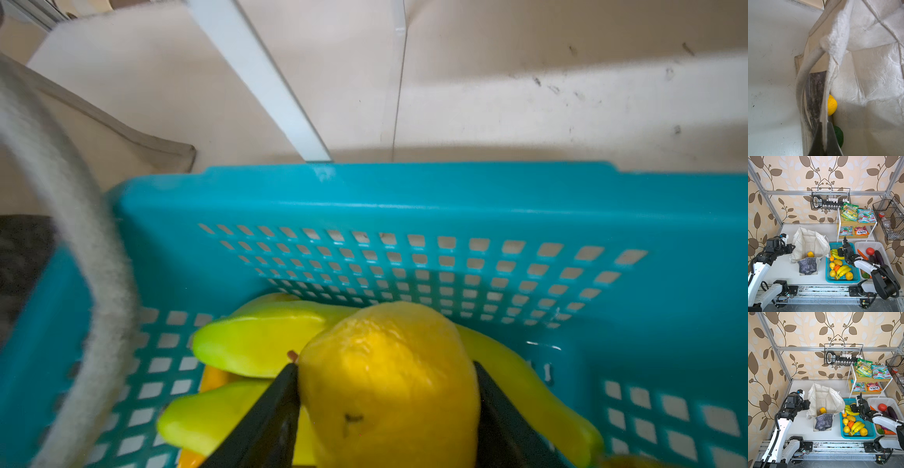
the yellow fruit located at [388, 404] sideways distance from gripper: Right by 0.2 cm
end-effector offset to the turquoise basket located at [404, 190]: Right by 0.8 cm, up by 6.0 cm, forward by 1.6 cm
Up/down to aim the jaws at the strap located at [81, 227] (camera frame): Up
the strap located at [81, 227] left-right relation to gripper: Left
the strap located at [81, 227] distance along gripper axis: 2.8 cm
